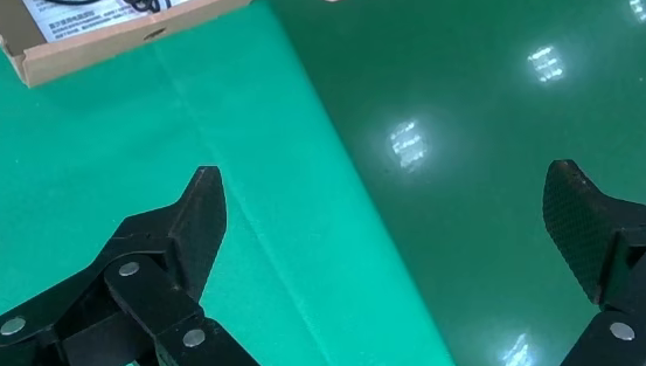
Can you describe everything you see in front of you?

My two black gripper fingers are open over a bright green mat or cloth on the left and a darker green, glossy surface on the right, which shows reflections of lights. At the top left is part of an open cardboard box holding a printed sheet and a black cable-like item. A tiny bit of something pinkish shows at the top edge.

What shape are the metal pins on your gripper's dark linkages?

Round, like discs

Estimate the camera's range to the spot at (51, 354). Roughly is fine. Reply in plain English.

The depth is 4in.

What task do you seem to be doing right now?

It's not clear from this view, as my gripper is open with nothing between its fingers.

